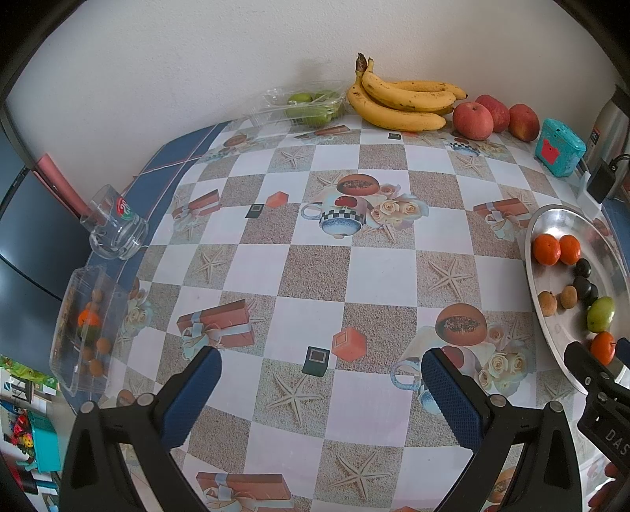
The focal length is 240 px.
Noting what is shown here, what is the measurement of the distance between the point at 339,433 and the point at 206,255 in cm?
24.8

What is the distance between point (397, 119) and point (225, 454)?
0.488 m

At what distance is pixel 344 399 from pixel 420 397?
0.064 meters

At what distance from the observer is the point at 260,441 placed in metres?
0.173

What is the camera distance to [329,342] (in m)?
0.205

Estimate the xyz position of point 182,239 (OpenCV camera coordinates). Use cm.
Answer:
(-19.5, -5.3, 30.4)

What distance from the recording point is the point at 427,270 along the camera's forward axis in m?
0.218

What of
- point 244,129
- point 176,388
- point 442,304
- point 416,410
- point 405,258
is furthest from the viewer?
point 244,129

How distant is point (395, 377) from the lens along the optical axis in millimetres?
180

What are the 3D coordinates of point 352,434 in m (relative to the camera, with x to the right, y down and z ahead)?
(0.027, 0.128, 0.165)

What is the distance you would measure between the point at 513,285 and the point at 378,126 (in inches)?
12.47

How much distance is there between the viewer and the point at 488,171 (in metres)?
0.261

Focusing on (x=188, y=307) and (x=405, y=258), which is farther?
(x=188, y=307)

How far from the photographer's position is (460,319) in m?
0.191

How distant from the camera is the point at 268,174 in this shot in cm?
32.5

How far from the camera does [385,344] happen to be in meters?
0.196

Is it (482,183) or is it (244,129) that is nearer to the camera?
(482,183)
